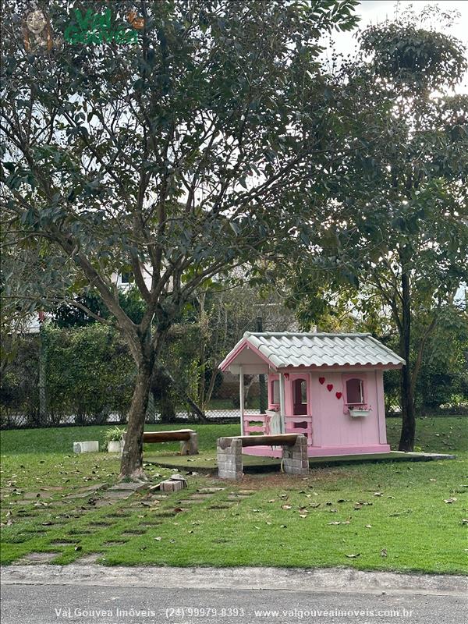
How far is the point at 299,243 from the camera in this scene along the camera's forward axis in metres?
11.9

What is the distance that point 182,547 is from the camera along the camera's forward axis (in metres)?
7.49

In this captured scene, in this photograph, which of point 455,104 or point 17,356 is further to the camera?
point 17,356

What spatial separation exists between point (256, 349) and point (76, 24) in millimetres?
7357

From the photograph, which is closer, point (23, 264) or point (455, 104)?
point (23, 264)

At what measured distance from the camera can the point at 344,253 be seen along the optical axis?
11.4 metres

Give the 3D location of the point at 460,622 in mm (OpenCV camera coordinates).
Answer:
(1631, 2232, 5324)

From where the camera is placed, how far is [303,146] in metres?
12.1

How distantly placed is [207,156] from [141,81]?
184cm

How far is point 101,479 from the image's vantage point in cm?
1292

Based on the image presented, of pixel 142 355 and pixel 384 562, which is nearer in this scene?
pixel 384 562

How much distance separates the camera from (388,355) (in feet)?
51.9

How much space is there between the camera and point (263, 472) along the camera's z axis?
13.4 metres

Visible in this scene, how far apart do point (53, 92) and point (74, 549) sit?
21.9 ft

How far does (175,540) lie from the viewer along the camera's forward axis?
25.5 feet

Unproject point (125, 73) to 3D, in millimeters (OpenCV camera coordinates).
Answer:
(-1576, -3477, 10789)

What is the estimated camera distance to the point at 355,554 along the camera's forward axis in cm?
698

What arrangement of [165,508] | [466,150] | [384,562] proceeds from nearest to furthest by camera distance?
[384,562] < [165,508] < [466,150]

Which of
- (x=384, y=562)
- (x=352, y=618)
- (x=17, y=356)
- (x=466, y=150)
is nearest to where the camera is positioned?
(x=352, y=618)

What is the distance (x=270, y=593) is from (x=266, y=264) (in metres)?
8.27

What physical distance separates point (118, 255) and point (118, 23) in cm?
328

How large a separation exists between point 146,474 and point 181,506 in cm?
322

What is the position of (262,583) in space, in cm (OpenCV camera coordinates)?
(25, 234, 639)
